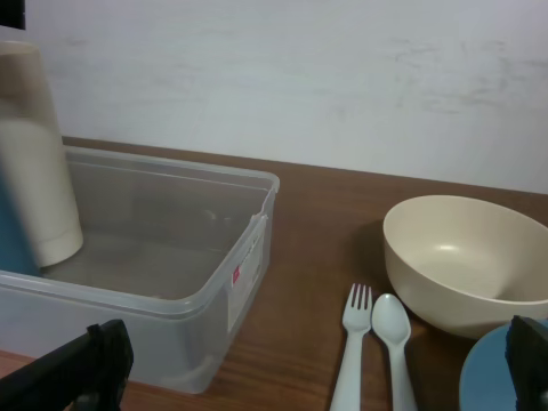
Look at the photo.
**Question:** Which way should the blue bowl at [486, 386] slide to get closer to the centre of the photo, right or left?
**Answer:** left

**Question:** If this photo were rotated 360 degrees, which side would the blue bowl at [486, 386] be on, left or right?
**Answer:** right

